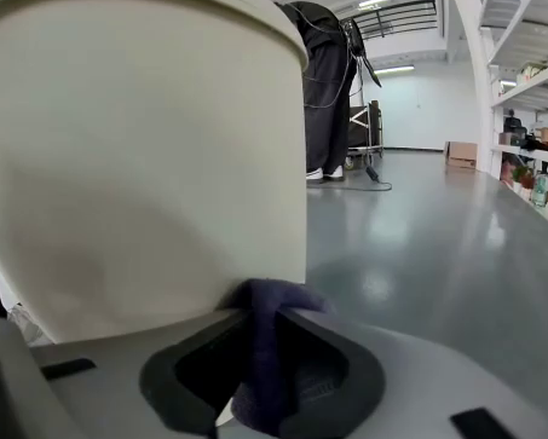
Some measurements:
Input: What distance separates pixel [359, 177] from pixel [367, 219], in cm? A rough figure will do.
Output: 88 cm
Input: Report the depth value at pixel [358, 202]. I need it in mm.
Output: 865 mm
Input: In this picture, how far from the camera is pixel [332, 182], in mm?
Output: 1334 mm
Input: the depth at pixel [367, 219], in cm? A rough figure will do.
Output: 68 cm
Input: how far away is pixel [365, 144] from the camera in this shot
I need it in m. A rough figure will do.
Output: 2.23 m
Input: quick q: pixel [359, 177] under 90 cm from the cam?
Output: No
